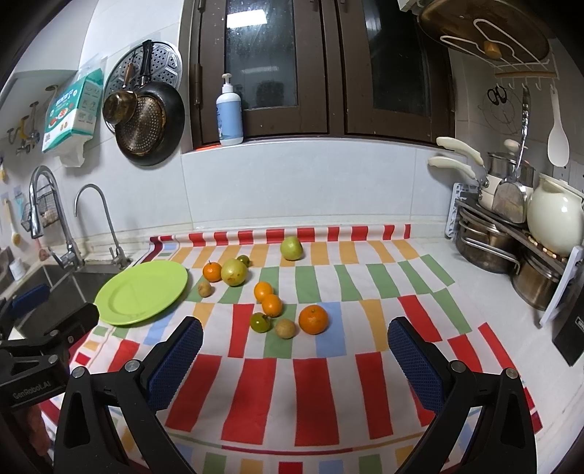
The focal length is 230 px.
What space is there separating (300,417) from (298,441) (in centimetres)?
2.8

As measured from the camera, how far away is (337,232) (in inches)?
21.40

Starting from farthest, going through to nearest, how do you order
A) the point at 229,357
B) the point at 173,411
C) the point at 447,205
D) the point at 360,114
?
the point at 447,205, the point at 360,114, the point at 229,357, the point at 173,411

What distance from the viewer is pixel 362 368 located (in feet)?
0.792

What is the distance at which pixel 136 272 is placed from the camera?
1.396ft

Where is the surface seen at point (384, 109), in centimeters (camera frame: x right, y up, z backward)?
(23.6, 37.7, -47.7)

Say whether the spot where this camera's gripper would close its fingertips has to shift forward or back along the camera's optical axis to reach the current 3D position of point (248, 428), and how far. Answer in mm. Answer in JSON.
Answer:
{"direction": "forward", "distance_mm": 47}

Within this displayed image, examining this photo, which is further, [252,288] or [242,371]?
[252,288]

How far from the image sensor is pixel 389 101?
0.467 meters

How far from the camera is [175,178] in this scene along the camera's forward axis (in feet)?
1.636

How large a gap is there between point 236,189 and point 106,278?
457mm

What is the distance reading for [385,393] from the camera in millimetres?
203

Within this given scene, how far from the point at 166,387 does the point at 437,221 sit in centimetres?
67.8

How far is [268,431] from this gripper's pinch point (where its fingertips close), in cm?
15.7

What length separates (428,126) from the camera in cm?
48.7

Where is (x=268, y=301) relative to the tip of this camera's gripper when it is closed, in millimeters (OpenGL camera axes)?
(-40, -38, -200)

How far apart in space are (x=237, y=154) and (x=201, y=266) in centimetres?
27.0

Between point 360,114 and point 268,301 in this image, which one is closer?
point 268,301

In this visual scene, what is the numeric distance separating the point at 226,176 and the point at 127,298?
1.170ft

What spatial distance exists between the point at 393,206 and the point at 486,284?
0.308 metres

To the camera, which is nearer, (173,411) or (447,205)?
(173,411)

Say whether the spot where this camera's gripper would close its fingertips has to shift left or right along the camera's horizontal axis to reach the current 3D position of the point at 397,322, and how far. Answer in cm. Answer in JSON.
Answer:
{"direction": "right", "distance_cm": 4.7}

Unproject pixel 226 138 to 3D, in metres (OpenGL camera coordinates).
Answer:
(-0.163, 0.268, -0.467)

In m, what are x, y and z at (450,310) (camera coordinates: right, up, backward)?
(0.261, -0.099, -0.302)

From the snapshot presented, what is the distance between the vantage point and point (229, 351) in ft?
0.893

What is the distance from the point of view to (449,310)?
0.996ft

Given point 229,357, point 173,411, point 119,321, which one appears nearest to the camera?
point 173,411
